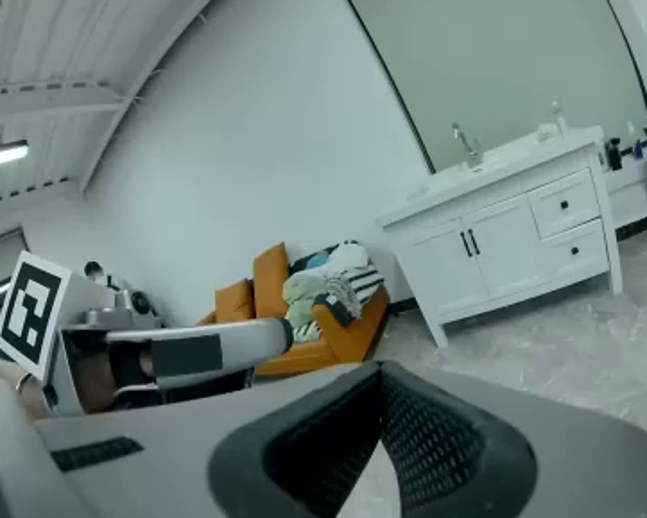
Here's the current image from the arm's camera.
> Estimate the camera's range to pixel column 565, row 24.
The camera is separated from pixel column 565, row 24 by 831 millimeters.
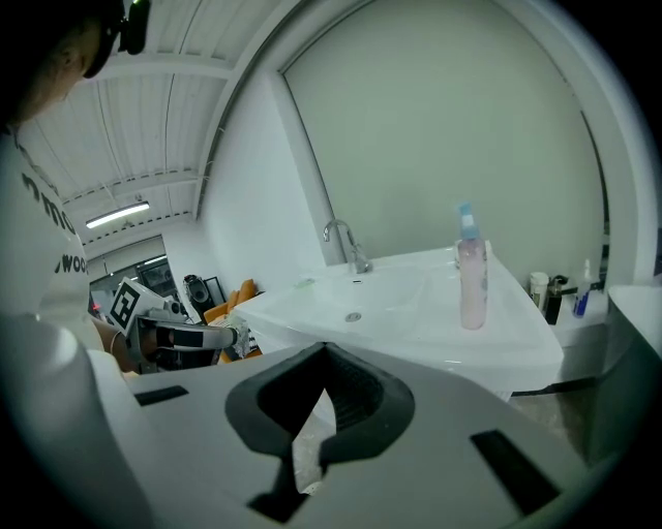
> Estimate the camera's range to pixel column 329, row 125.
The camera is separated from pixel column 329, row 125 by 793 millimeters.
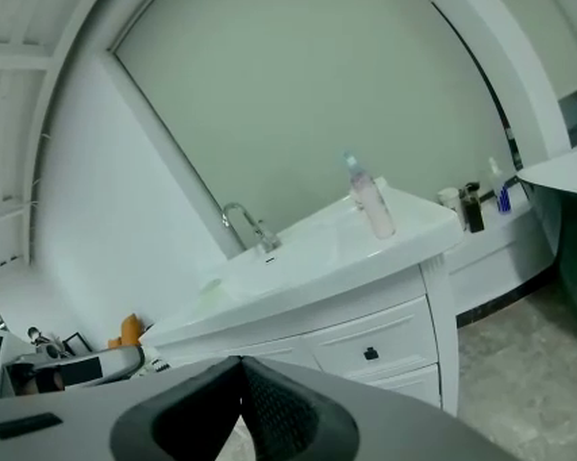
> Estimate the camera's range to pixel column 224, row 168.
The camera is separated from pixel column 224, row 168 by 1062 millimeters.
